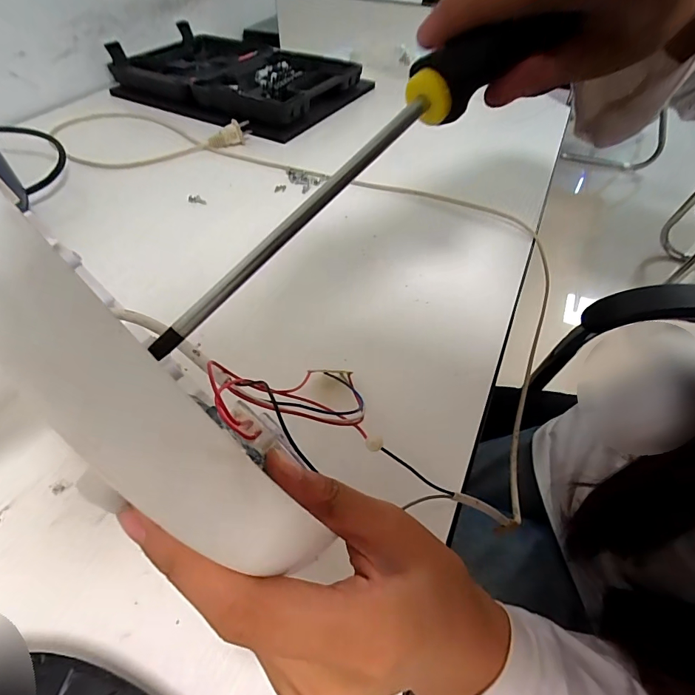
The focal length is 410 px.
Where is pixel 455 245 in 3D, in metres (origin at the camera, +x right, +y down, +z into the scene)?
(0.107, -0.100, 0.408)

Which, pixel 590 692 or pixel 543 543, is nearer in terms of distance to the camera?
pixel 590 692

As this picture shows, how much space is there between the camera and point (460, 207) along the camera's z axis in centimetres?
43.2

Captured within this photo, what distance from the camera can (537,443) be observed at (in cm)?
43.3

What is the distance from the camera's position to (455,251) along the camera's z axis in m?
0.403

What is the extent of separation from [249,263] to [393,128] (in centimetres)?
6.5

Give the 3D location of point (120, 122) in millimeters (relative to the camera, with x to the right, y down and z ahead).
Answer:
(-318, -315, 578)

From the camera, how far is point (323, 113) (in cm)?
59.7

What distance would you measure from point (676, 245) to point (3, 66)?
6.081 ft

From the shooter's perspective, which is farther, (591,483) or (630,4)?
(591,483)

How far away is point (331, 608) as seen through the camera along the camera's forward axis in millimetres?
111

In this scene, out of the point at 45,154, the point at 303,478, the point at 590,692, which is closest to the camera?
the point at 303,478

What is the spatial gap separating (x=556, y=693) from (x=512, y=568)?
0.592 ft

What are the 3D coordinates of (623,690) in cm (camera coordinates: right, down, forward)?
(12.5, 15.6, 18.7)

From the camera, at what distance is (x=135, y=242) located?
1.305 feet

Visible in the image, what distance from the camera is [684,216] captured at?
4.598 ft

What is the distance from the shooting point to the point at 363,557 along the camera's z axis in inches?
5.75

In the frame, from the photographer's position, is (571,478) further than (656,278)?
No

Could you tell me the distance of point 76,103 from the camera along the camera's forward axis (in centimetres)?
64.2

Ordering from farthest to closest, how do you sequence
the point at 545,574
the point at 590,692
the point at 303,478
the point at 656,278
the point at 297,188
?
the point at 656,278 > the point at 297,188 > the point at 545,574 > the point at 590,692 > the point at 303,478

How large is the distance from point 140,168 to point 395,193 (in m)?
0.303

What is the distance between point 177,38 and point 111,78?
15.8 centimetres

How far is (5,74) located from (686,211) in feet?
5.971
